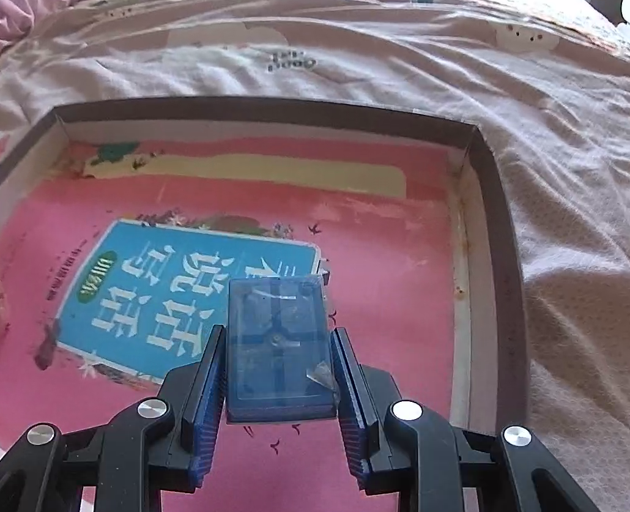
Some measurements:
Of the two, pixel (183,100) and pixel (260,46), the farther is pixel (260,46).
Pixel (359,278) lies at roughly 0.175 meters from the camera.
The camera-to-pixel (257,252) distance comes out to 0.182 meters.
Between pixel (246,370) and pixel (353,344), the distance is 0.072 meters.
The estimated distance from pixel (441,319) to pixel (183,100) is 0.197 meters.
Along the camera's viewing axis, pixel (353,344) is 0.156 meters out.
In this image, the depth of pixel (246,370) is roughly 0.093 meters.
